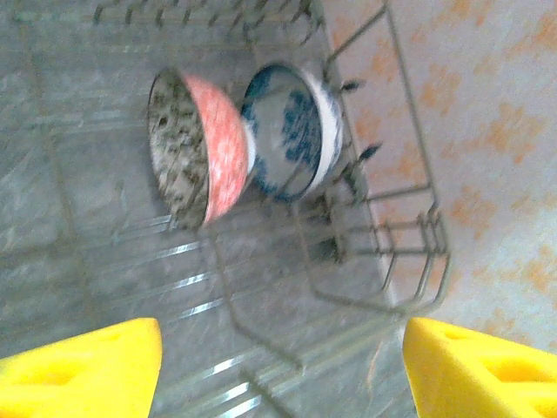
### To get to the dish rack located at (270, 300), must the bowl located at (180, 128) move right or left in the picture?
Right

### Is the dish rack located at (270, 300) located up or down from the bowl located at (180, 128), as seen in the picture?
Down

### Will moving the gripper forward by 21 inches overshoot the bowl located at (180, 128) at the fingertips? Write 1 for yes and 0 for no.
1

